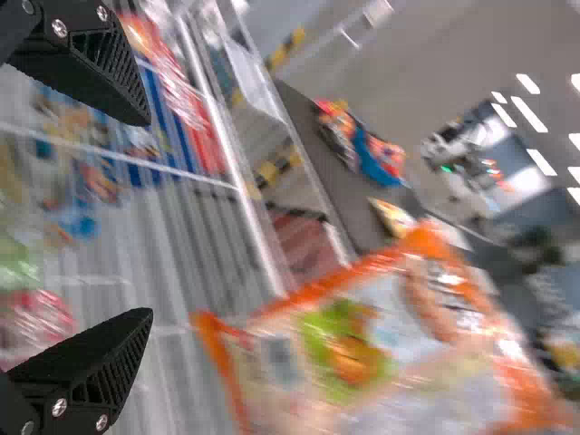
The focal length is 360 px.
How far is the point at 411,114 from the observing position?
1970mm

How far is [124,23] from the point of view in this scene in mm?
491

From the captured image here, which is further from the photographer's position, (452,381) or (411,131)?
(411,131)

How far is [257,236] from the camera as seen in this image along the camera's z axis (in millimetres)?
421

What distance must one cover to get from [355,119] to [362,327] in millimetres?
1535

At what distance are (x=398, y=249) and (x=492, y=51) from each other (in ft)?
6.264

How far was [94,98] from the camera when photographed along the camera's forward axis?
0.122 meters

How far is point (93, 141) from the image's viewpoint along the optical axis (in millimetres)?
431

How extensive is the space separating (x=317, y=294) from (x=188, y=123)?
1.021ft

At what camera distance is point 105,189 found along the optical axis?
443 mm

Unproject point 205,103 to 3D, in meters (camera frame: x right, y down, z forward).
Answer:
(-0.123, -0.156, 0.495)

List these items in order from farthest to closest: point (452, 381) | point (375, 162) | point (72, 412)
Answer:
point (375, 162), point (452, 381), point (72, 412)

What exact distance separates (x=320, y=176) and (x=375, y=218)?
30.6 cm

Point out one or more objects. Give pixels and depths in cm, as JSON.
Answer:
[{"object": "orange bag", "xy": [362, 353], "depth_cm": 25.0}]

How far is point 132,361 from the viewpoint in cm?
14.0

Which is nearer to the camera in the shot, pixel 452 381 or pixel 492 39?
pixel 452 381

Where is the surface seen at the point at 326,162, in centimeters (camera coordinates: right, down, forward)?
(11.6, -18.9, 128.0)

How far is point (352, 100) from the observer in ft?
5.860
